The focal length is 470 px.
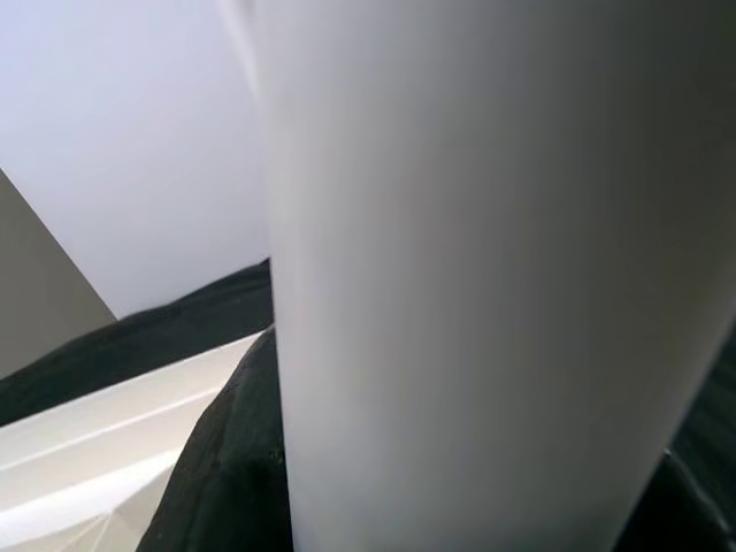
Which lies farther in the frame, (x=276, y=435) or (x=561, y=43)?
(x=276, y=435)

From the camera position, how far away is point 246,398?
0.066m

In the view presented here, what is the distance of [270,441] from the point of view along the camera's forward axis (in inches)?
2.45

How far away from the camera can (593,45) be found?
0.133 ft

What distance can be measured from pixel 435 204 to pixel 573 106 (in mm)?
15

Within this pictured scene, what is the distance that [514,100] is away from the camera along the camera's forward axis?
0.141 ft

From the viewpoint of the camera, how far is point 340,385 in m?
0.057

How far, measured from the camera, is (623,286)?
1.94 inches

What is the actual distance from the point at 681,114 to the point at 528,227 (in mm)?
17

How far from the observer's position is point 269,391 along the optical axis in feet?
0.220

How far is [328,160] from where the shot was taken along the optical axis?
4.8 cm

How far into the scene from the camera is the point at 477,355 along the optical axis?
51 mm

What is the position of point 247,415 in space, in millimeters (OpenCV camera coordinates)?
(-17, 20, 64)

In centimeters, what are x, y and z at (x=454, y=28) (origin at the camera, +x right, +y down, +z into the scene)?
(0.8, -2.2, 4.2)

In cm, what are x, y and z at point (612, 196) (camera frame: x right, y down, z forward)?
(2.4, -0.7, 4.5)

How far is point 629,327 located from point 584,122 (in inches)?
0.93

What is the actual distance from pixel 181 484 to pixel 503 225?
0.051 meters

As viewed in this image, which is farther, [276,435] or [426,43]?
[276,435]

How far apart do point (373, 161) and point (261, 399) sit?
0.038m
